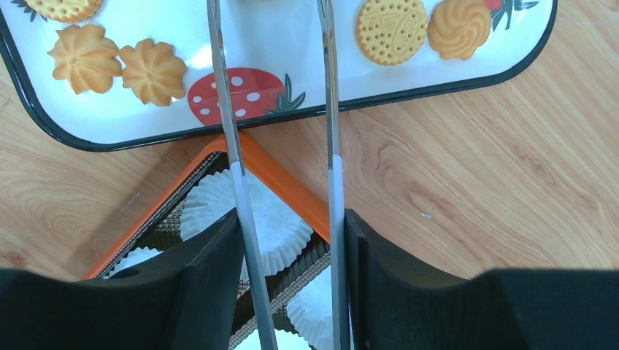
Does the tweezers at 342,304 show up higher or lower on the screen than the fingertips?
lower
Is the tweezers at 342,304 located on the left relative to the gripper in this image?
no
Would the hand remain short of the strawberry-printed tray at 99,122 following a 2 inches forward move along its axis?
yes
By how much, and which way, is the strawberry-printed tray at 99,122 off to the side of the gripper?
left 136 millimetres
